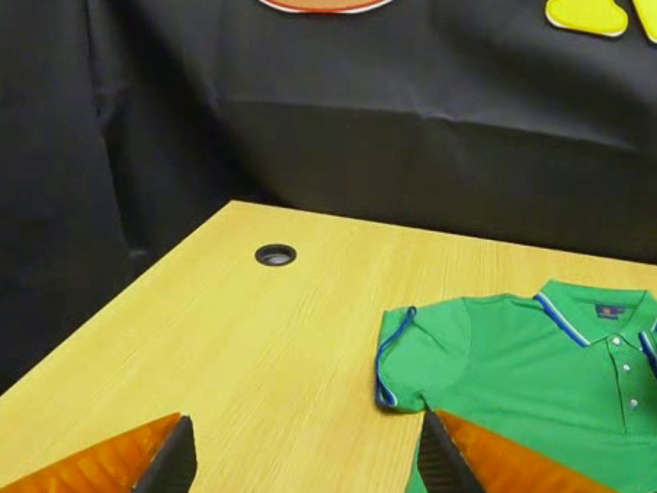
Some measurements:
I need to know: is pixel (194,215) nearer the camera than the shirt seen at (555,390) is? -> no
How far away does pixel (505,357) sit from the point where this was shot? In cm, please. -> 41.3 cm
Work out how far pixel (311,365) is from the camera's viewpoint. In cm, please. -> 39.5 cm
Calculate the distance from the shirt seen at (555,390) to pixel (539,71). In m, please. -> 0.432 m
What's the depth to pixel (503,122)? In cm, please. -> 56.0 cm
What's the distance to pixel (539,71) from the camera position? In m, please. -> 0.515 m
